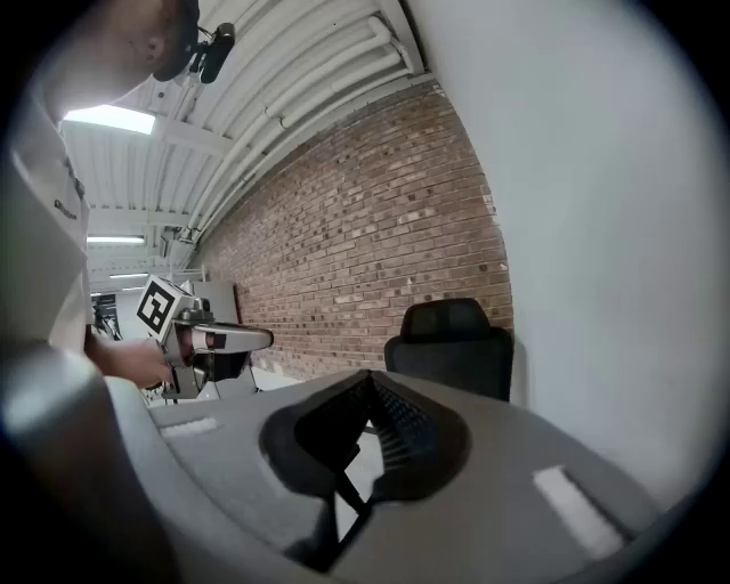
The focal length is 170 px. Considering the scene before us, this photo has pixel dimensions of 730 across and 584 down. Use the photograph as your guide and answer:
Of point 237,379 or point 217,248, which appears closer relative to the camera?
point 237,379

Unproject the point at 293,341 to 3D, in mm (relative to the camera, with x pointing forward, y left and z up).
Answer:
(1407, 667, -514)

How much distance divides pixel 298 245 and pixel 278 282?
0.405 meters

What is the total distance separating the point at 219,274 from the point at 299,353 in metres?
2.010

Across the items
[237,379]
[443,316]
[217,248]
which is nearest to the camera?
[443,316]

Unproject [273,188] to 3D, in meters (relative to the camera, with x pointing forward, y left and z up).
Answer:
(1.458, 0.955, 0.939)

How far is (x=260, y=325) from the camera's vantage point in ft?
5.396

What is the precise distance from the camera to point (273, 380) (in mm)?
1621

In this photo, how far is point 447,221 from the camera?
0.833 meters

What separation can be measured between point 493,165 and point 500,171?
0.070 metres

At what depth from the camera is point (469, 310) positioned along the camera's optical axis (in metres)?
0.589

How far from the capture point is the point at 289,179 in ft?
4.421

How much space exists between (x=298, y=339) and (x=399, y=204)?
129.3 centimetres

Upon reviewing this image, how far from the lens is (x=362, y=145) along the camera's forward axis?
101.3 centimetres

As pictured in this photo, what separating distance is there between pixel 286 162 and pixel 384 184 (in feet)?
3.672

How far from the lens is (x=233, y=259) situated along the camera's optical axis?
1.895 metres

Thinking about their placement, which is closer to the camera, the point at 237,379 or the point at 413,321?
the point at 413,321

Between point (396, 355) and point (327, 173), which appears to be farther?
point (327, 173)

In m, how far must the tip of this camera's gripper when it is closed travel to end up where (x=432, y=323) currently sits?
0.603

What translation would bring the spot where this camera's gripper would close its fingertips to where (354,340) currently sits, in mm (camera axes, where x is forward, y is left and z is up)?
(1017, 96, -331)

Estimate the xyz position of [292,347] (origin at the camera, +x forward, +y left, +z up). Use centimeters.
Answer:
(142.3, 69.1, -57.5)

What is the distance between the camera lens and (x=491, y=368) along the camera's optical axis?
52.5 centimetres

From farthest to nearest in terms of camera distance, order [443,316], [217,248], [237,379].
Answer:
[217,248] > [237,379] > [443,316]

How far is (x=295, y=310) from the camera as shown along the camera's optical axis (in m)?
1.361

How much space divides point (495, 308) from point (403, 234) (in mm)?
628

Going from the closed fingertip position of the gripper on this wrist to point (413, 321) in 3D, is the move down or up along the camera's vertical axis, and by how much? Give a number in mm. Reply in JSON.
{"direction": "down", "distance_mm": 100}

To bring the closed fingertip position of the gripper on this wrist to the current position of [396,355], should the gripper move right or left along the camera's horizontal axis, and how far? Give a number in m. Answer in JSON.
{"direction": "right", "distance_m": 0.119}
